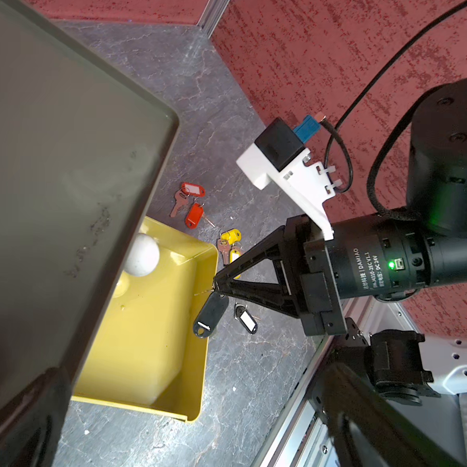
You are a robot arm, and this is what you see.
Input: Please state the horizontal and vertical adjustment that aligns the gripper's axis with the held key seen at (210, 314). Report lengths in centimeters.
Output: 1.5 to the right and 10.2 down
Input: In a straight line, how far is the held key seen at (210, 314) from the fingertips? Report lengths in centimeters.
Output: 17.1
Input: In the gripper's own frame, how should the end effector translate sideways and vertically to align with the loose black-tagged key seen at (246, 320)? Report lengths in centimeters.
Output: 8.2 to the right and 23.2 down
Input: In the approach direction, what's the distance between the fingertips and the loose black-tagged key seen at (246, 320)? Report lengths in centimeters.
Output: 25.8
